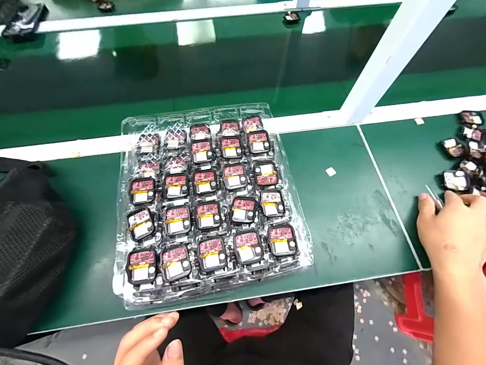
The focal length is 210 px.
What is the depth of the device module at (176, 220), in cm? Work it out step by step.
Edge pixels: (178, 205), (178, 234)
Real size ≈ 4.3 cm
Size in the image = 234 - 205 = 29 px
Distance = focal length · real size / size in the image = 210 · 4.3 / 29 = 31.1 cm
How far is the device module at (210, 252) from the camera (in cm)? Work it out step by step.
Edge pixels: (212, 237), (212, 271)
Real size ≈ 4.6 cm
Size in the image = 271 - 237 = 34 px
Distance = focal length · real size / size in the image = 210 · 4.6 / 34 = 28.4 cm
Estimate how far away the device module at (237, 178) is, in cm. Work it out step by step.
Edge pixels: (235, 163), (235, 189)
Real size ≈ 4.3 cm
Size in the image = 189 - 163 = 26 px
Distance = focal length · real size / size in the image = 210 · 4.3 / 26 = 34.7 cm
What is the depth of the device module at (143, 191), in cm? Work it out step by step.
Edge pixels: (142, 178), (142, 204)
Real size ≈ 4.1 cm
Size in the image = 204 - 178 = 26 px
Distance = focal length · real size / size in the image = 210 · 4.1 / 26 = 33.1 cm
